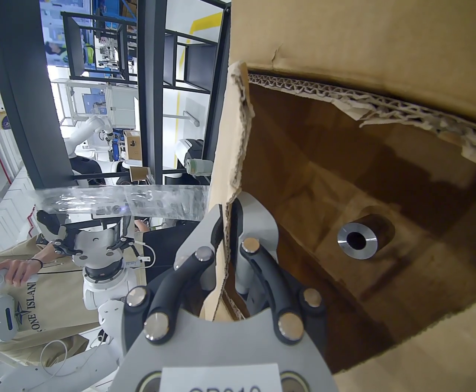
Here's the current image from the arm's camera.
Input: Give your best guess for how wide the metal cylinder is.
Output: approx. 1.3 inches
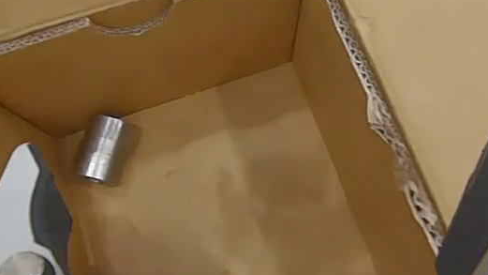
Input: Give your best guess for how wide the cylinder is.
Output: approx. 1.4 inches
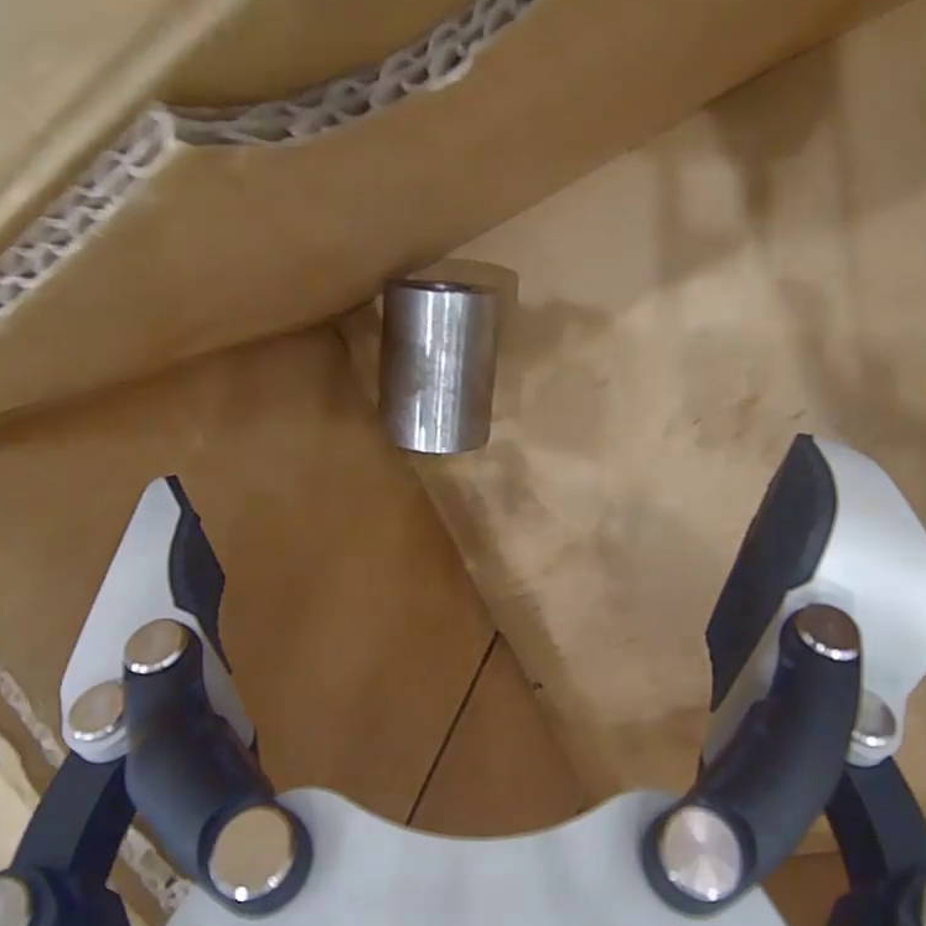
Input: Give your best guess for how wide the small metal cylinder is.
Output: approx. 1.5 inches
